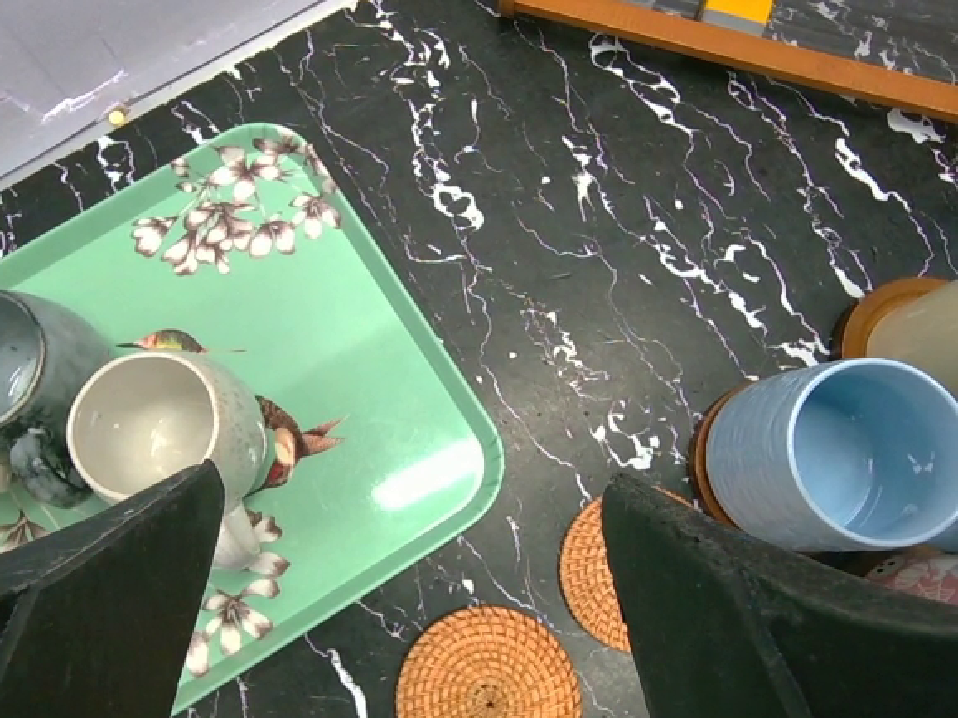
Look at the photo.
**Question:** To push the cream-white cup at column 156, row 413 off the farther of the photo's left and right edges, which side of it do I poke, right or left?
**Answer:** Left.

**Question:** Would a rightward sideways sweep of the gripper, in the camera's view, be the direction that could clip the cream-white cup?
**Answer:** No.

